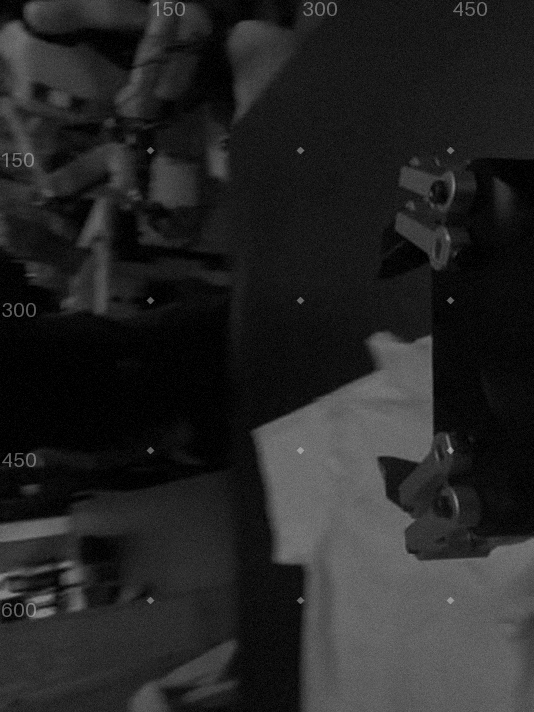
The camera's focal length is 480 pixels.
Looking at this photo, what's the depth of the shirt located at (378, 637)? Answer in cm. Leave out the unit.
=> 46.0
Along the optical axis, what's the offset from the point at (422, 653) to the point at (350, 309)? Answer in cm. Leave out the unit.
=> 10.0
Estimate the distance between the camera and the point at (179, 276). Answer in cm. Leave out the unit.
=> 162.4
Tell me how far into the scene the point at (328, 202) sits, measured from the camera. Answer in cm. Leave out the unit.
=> 54.0
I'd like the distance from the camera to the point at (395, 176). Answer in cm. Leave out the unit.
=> 44.4
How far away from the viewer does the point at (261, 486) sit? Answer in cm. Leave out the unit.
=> 69.1
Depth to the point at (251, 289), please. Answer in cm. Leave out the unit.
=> 71.6
